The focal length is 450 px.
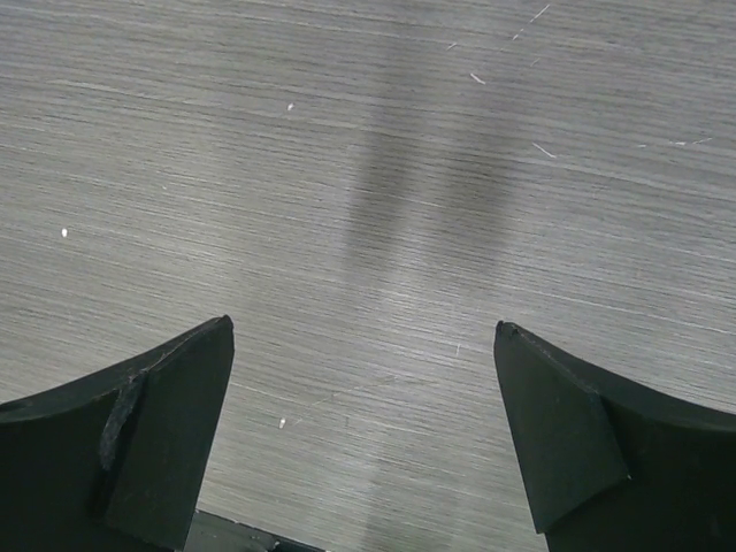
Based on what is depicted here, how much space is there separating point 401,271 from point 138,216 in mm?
161

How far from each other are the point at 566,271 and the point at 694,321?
0.224 feet

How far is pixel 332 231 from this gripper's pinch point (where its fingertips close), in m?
0.109

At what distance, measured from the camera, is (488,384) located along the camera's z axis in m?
0.257

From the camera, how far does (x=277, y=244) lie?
0.843ft

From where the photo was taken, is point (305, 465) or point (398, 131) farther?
point (305, 465)

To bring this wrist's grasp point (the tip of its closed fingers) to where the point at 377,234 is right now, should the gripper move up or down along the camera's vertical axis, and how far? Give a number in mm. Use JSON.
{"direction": "up", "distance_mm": 40}

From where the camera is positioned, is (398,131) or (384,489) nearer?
(398,131)

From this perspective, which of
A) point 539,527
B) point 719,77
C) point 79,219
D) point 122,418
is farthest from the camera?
point 79,219

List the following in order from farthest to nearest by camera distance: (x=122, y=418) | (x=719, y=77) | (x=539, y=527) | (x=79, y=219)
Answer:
(x=79, y=219) → (x=719, y=77) → (x=539, y=527) → (x=122, y=418)

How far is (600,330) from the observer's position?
236 millimetres

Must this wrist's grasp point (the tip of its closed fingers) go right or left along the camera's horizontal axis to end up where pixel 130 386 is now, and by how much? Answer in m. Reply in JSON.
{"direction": "left", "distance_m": 0.044}

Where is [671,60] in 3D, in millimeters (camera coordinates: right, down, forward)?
(132, -94, 195)

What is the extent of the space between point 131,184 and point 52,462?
0.234 meters

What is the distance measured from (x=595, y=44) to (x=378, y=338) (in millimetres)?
181

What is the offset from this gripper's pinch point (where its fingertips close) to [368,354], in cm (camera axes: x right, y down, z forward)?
(0.2, 2.9, 11.6)

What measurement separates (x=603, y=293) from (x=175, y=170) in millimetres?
243

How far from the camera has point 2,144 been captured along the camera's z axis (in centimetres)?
27.3

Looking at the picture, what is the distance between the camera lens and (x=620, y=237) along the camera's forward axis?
0.726 feet

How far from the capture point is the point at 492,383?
256 millimetres

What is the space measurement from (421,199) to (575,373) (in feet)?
0.498

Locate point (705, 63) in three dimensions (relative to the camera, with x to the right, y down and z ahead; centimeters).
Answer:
(14.6, -9.2, 19.3)

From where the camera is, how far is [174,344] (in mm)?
116

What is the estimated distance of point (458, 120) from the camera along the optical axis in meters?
0.220

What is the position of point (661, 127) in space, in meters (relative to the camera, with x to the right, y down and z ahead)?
(0.133, -0.068, 0.203)

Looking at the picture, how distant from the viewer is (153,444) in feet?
0.312
